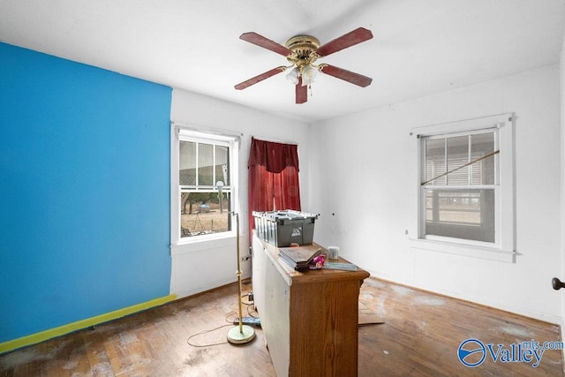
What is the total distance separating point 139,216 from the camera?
2846mm

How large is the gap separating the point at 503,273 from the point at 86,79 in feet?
15.8

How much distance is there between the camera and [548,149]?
8.47ft

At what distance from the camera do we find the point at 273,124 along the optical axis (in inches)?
167

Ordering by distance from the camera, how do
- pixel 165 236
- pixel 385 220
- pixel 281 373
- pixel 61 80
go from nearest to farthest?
pixel 281 373
pixel 61 80
pixel 165 236
pixel 385 220

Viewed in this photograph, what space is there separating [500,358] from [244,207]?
3120 mm

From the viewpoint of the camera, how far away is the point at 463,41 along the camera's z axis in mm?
2148

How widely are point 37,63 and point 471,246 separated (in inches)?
191

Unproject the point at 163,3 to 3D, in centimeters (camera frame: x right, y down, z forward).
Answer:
(-79, -123, 169)

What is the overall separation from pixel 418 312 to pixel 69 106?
13.6 ft

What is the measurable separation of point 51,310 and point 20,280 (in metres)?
0.38

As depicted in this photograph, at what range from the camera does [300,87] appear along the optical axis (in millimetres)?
2234

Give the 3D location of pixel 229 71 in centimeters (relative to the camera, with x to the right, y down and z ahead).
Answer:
(-55, -122, 268)

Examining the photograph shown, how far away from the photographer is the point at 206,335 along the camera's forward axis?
237 cm

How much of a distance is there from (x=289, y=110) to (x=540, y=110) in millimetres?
2989

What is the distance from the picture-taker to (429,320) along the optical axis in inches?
104

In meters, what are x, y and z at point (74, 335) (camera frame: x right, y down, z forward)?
(-1.95, 1.37, 2.39)

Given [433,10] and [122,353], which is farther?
[122,353]

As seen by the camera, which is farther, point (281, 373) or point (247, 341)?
point (247, 341)

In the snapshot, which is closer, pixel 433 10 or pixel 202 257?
pixel 433 10

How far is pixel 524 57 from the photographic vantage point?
243 centimetres

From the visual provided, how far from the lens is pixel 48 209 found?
232 cm

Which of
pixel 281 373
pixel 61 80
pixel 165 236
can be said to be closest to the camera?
pixel 281 373
